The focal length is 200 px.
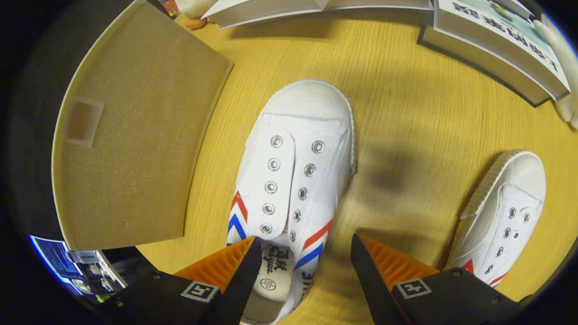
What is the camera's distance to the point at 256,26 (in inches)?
9.15

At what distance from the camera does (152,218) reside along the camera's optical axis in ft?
0.600

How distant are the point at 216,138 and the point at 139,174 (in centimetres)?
10.0

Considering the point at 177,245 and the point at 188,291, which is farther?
the point at 177,245

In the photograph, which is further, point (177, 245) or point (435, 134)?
point (177, 245)

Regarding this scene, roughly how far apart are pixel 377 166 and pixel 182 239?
256 mm

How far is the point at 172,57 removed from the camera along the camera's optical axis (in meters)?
0.147

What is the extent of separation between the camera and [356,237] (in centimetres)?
13.4

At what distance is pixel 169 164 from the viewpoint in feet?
0.636

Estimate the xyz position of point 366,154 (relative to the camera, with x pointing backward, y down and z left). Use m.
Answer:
(-0.162, -0.007, -0.065)

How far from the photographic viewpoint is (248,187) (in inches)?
5.57

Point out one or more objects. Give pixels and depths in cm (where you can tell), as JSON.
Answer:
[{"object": "white shoe", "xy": [291, 189]}, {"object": "table", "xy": [399, 115], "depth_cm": 15.5}]

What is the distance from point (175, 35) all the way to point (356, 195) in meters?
0.242

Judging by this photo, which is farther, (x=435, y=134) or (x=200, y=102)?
(x=200, y=102)

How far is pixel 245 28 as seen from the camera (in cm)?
24.0

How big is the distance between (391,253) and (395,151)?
0.310 feet

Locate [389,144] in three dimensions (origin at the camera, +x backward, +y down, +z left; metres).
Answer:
(-0.156, -0.017, -0.084)

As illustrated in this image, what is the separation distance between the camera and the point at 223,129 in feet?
0.720
